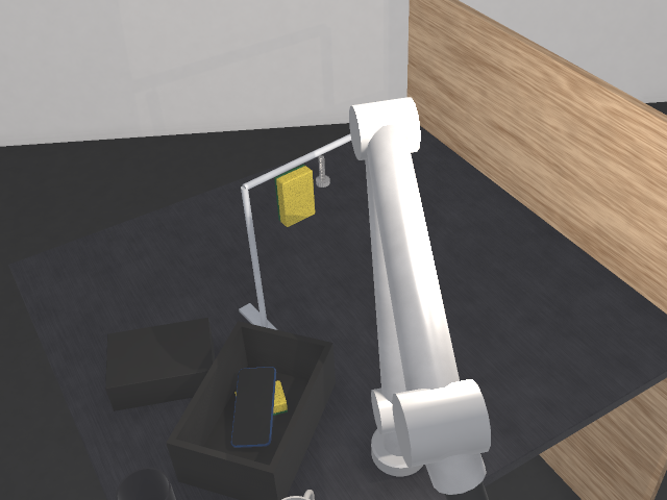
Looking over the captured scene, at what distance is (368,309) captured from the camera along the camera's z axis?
5.671 feet

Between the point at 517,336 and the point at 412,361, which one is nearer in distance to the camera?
the point at 412,361

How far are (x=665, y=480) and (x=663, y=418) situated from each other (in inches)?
23.69

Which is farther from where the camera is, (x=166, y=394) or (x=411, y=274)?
(x=166, y=394)

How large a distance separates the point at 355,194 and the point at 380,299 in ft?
2.792

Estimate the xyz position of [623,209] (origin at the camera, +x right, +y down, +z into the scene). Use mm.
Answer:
(622, -86, 1678)

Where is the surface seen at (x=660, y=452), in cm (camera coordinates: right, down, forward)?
(78.2, 48.5, 187.5)

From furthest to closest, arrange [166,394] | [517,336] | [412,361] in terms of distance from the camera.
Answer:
[517,336], [166,394], [412,361]

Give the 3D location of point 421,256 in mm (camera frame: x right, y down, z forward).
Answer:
(105, 8, 934)

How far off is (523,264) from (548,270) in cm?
5.8

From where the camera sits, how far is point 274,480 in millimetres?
1304

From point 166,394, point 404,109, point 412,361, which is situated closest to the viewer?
point 412,361

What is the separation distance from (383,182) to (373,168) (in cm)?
3.8

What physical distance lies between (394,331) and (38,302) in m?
0.947

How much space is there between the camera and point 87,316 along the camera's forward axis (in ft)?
5.746

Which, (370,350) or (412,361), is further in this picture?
(370,350)

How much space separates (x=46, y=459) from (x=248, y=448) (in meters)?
1.262

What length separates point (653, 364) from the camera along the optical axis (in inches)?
62.20

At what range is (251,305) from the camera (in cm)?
173.7

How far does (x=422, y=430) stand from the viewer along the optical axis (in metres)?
0.789

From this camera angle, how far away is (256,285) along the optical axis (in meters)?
1.604

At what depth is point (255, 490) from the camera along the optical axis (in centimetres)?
134.6

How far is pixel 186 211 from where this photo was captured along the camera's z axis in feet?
6.629
